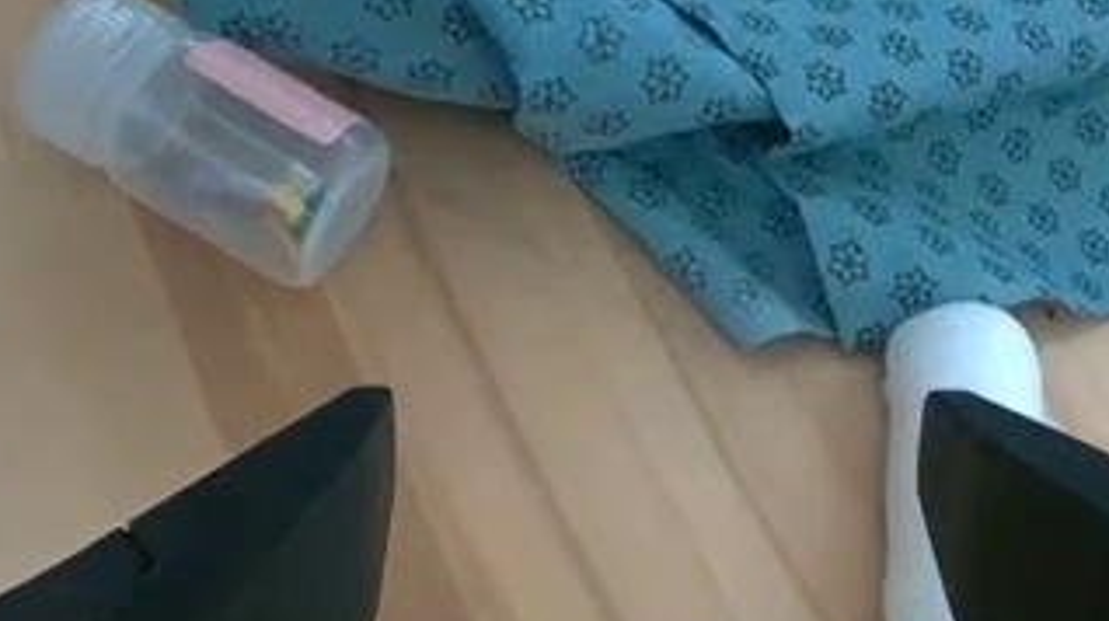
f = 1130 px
Input: need distance the small vial at column 235, row 148 to the white roll at column 964, row 350
Roughly is fine.
Output: About 6 inches apart.
Input: Would the small vial at column 235, row 148 go between two walls 2.5 inches apart?
Output: yes
